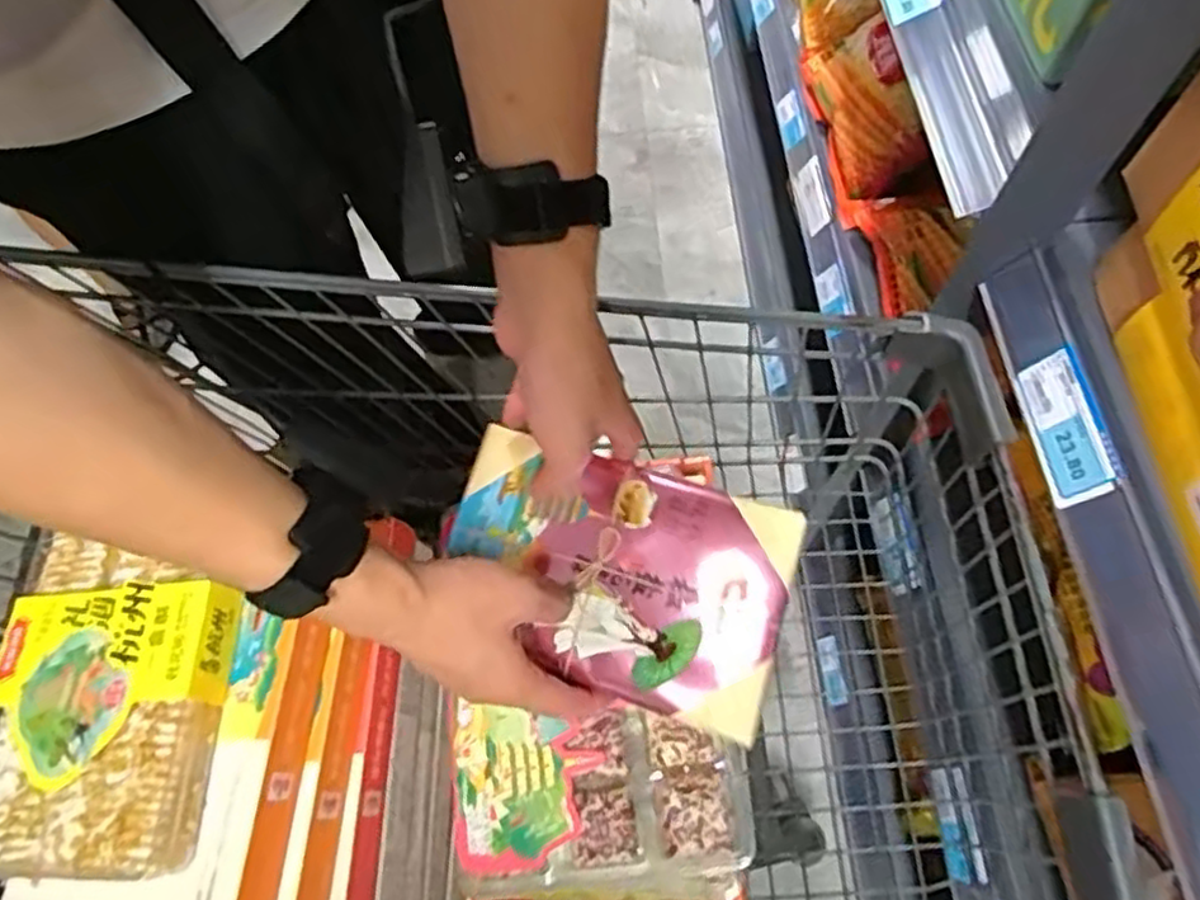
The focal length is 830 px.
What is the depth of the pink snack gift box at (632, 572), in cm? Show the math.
Edges: (446, 533), (778, 632)
Real size ≈ 21.0 cm
Size in pixels = √((778 − 446)² + (632 − 533)²) = 346 px
Distance = focal length × real size ÷ size in pixels = 830 × 21.0 ÷ 346 = 50.4 cm
